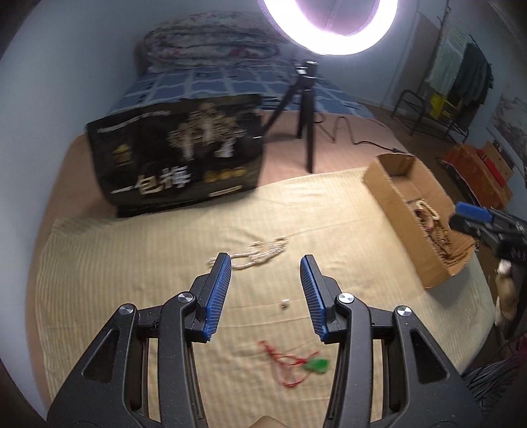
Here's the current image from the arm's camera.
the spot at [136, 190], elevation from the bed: 4.8 centimeters
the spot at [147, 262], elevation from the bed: 0.0 centimeters
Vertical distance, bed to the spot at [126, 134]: 12.0 centimeters
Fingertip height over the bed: 11.3 centimeters
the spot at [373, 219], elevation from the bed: 0.0 centimeters
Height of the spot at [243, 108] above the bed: 12.9 centimeters
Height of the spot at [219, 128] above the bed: 10.5 centimeters
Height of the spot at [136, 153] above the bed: 9.5 centimeters
